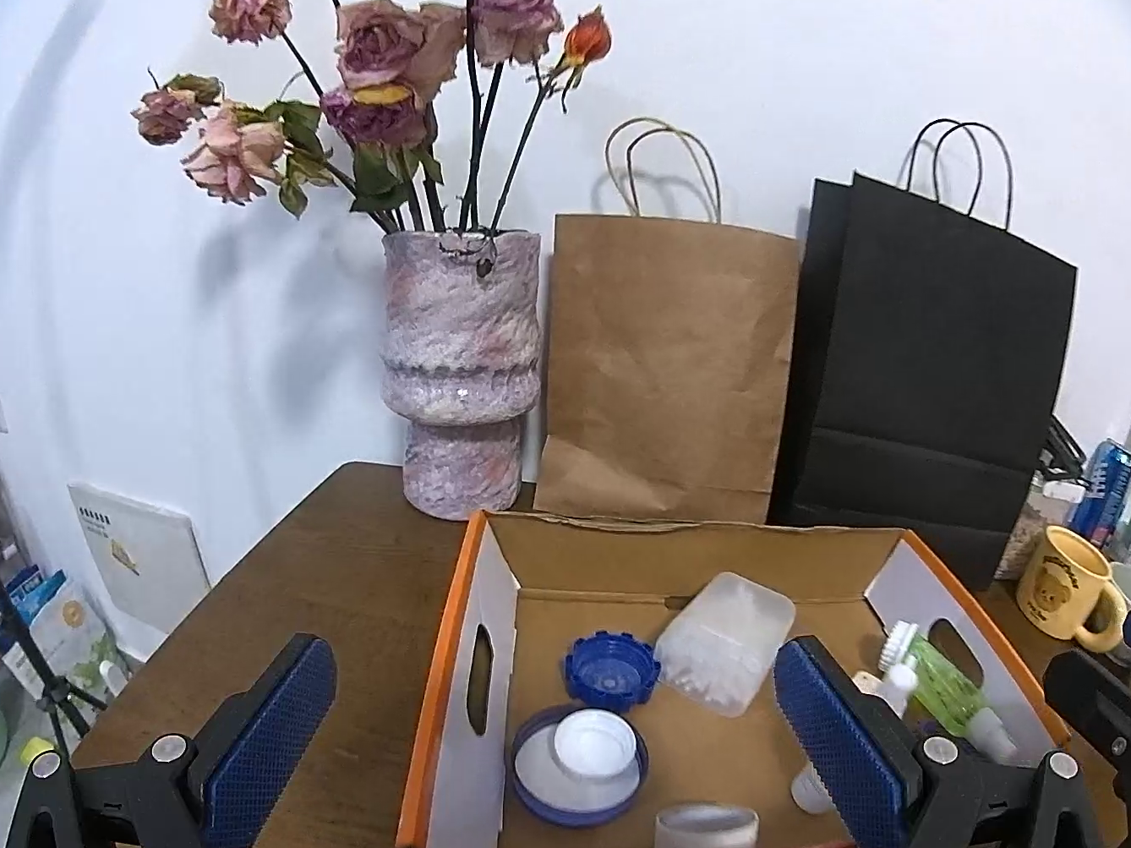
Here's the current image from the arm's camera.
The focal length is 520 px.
Question: Which way should the black paper bag located at x=930, y=339 slide to get farther from the centre of the photo, right or left?
Answer: right

Question: If this photo were rotated 90 degrees clockwise, would the black paper bag located at x=930, y=339 end up nearer the top or bottom?
Answer: bottom

